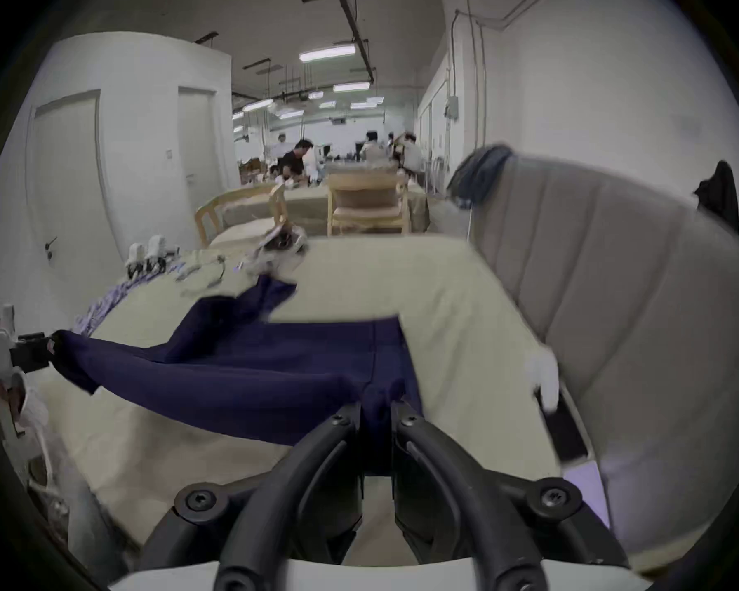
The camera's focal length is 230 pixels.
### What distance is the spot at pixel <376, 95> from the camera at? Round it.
About 4.73 metres.

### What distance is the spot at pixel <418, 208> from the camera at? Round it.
About 1.92 metres.

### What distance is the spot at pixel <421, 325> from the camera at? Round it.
About 0.47 metres.

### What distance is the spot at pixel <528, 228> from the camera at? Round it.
About 0.41 metres.

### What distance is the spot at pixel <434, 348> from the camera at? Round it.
About 0.42 metres.

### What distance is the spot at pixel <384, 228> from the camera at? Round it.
About 1.56 metres.

